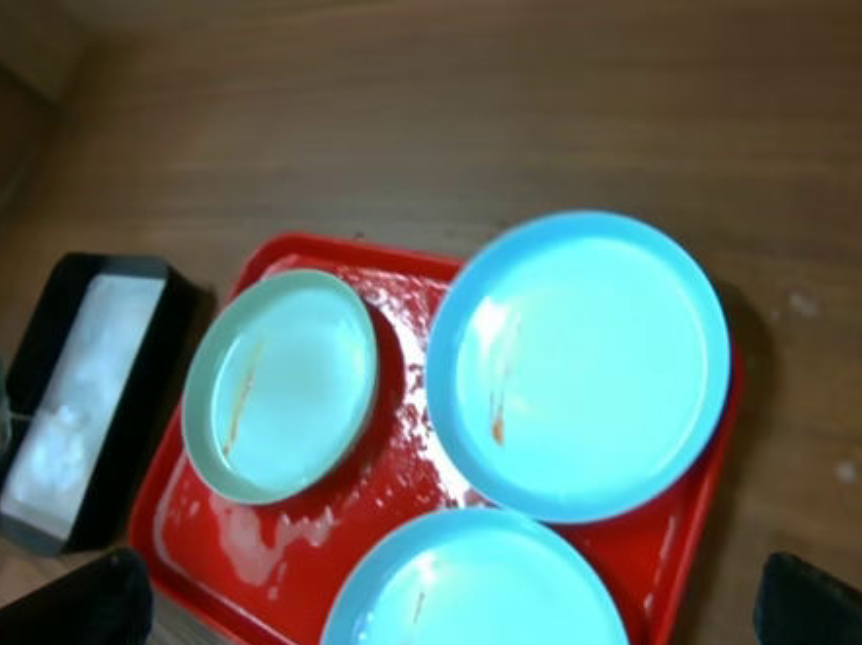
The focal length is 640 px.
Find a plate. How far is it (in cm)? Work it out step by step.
Location: (578, 373)
Endpoints: (466, 477), (688, 256)
Apparent size = sqrt((688 - 466)**2 + (477 - 256)**2) = 313 px
Real size ~ 18.4 cm
Distance from the camera = focal length * real size / apparent size = 640 * 18.4 / 313 = 37.6 cm
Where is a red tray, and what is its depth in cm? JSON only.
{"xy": [252, 564], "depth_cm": 45.6}
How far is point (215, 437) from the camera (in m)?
0.51
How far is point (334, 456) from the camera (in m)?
0.44
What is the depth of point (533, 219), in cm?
45.3
